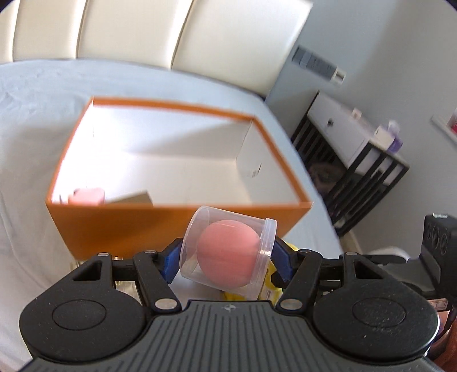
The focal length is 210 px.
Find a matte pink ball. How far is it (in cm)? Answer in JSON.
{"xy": [227, 245], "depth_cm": 12.8}
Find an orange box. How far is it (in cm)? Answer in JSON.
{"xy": [192, 156], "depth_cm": 41.6}
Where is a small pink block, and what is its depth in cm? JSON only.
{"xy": [83, 197], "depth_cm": 22.2}
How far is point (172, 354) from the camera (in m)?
0.039
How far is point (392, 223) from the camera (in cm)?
84.7
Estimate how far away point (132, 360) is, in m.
0.035
